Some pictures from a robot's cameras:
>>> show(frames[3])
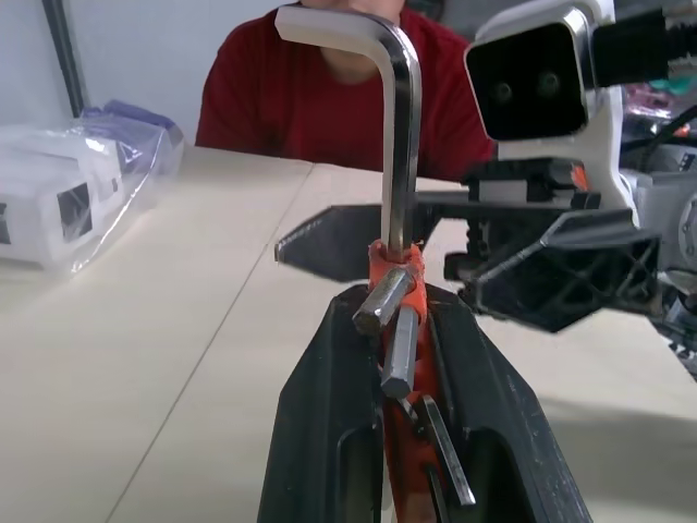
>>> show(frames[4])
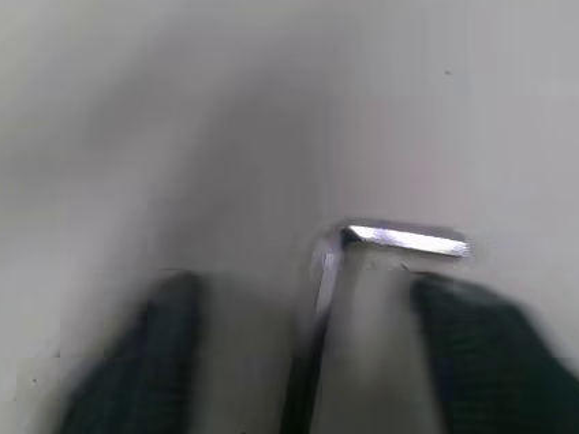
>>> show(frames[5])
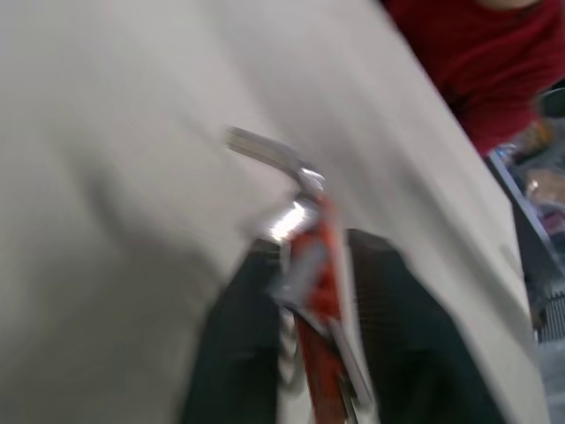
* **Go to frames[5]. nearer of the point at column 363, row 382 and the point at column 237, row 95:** The point at column 363, row 382
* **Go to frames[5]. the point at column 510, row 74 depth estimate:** 23 inches
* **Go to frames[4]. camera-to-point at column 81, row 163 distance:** 4 inches
